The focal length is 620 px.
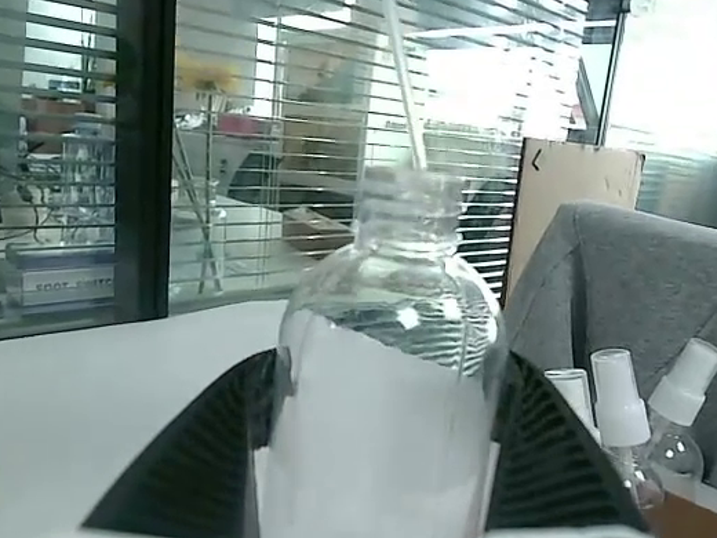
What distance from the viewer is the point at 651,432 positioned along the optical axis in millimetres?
304

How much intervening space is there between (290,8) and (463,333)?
3.253ft

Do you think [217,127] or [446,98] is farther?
[446,98]

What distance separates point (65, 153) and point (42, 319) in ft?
0.679

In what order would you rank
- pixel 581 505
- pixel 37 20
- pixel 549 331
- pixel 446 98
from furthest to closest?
pixel 446 98, pixel 37 20, pixel 549 331, pixel 581 505

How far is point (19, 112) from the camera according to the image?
2.450 ft

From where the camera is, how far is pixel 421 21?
1.362m

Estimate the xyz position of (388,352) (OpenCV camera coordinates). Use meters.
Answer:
(0.005, 0.015, 0.116)

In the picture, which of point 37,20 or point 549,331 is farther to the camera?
point 37,20

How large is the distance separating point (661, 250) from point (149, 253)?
63.6 centimetres

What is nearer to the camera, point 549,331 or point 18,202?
point 549,331

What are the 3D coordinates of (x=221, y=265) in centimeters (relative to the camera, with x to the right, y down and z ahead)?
(-21.6, -0.5, 99.2)

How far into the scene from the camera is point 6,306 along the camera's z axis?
29.97 inches

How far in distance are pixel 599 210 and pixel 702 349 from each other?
0.705 feet

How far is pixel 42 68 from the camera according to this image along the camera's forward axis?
754 millimetres

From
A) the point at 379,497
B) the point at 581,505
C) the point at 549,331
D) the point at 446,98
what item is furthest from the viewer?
the point at 446,98

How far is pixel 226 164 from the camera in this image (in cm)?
97.4

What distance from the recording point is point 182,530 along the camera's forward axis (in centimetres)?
8.3

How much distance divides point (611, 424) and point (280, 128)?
84.2 centimetres

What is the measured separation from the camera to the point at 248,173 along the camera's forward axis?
1.003 meters

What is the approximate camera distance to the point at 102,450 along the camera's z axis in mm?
450

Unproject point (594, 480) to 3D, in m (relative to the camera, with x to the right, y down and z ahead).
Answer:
(0.034, 0.031, 0.091)

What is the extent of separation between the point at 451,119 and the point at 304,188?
0.577 m
